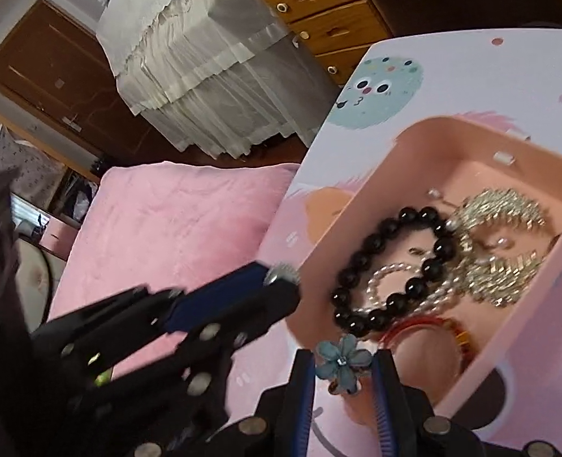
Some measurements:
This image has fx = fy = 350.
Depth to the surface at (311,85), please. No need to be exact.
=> 123 centimetres
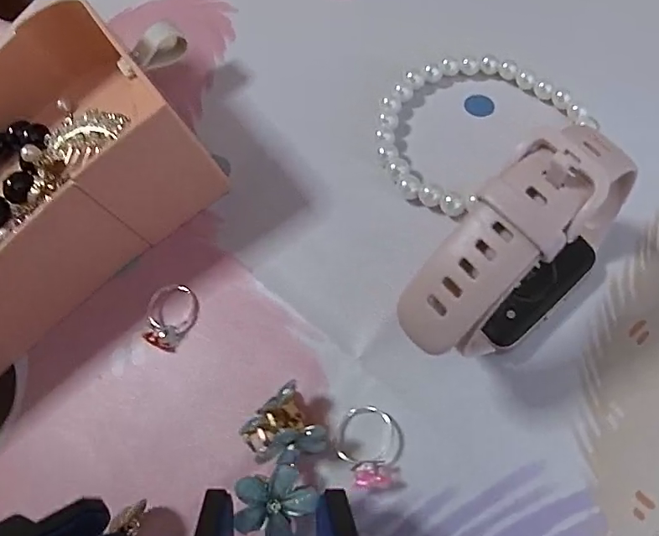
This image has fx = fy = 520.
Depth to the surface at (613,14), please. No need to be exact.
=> 18 centimetres
